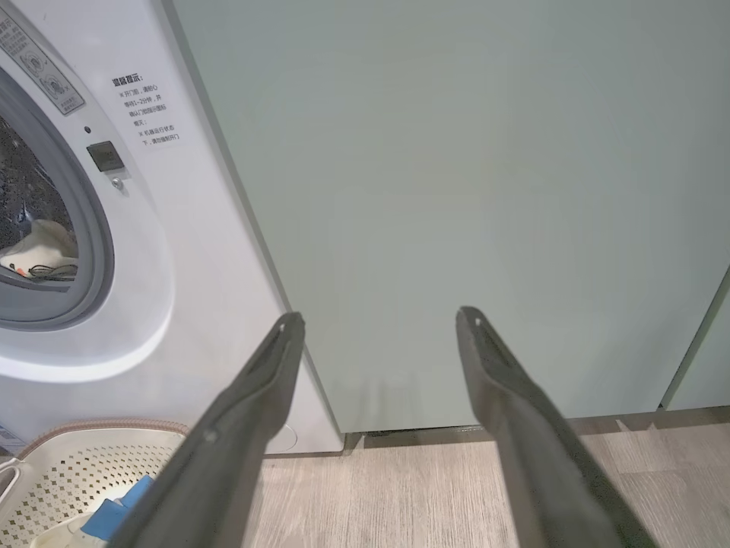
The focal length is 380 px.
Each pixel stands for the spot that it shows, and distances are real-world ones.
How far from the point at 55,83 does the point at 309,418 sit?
16.52 inches

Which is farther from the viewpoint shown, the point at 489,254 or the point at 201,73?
the point at 489,254

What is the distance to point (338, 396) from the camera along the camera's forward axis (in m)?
0.448

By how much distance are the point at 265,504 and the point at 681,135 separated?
62.7 centimetres

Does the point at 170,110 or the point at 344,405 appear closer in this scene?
the point at 170,110

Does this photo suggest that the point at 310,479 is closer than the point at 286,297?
No

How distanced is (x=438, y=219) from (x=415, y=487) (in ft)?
1.302

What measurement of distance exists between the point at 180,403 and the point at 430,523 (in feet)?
1.151

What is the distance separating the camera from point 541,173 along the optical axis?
10.61 inches

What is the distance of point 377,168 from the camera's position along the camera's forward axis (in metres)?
0.273

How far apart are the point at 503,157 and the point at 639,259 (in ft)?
0.546

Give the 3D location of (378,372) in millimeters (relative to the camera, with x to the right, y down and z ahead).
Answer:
(15, 111, 419)

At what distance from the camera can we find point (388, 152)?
10.44 inches

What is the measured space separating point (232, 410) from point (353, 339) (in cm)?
31.7

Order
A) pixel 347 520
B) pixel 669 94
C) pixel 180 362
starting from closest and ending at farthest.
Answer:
pixel 669 94, pixel 180 362, pixel 347 520

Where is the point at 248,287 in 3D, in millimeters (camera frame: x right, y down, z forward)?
(-108, 13, 349)

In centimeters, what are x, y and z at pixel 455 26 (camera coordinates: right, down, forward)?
(5.4, -14.9, 21.6)

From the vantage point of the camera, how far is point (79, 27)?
0.740ft

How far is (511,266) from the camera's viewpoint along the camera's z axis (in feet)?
1.058

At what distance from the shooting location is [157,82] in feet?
0.801

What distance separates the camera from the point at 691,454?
46.8 centimetres

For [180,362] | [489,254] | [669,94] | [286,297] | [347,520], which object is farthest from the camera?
[347,520]

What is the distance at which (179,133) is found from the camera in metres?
0.264
